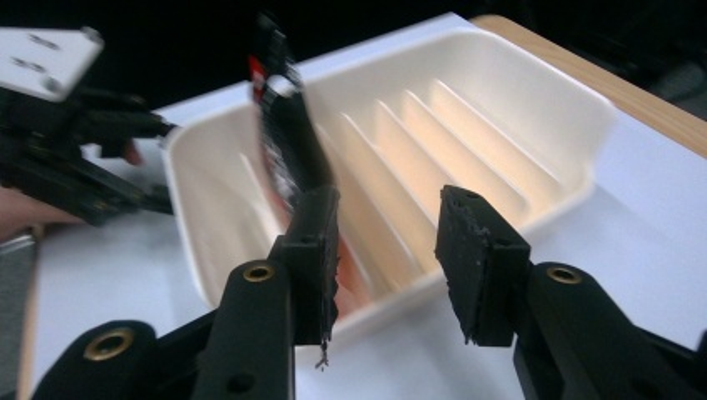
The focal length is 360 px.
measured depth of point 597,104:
0.206 m
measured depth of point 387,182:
0.252 m
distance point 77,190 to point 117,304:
0.081 m
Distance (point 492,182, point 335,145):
0.114 m
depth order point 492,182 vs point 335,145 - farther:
point 335,145
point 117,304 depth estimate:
0.246 m
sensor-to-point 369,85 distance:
0.257 m
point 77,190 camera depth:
0.220 m
